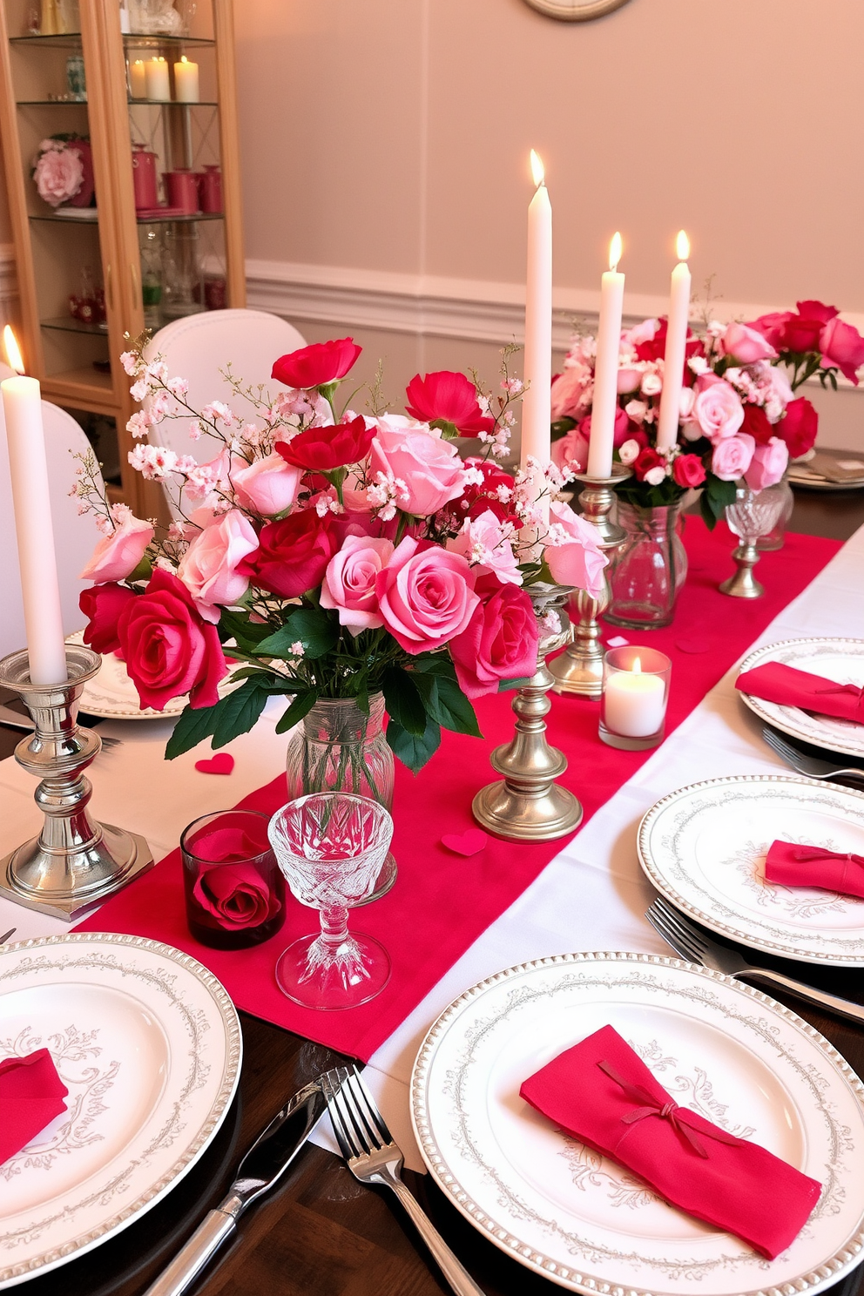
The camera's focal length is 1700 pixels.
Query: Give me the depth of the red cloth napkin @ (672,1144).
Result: Around 88.1 centimetres.
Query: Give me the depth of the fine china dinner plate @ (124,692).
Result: Around 131.9 centimetres.
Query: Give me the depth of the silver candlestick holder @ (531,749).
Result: Around 116.0 centimetres.
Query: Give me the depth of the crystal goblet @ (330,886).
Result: Around 96.1 centimetres.
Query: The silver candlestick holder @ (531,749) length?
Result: Around 17.4 centimetres.
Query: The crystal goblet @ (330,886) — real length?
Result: Around 12.7 centimetres.
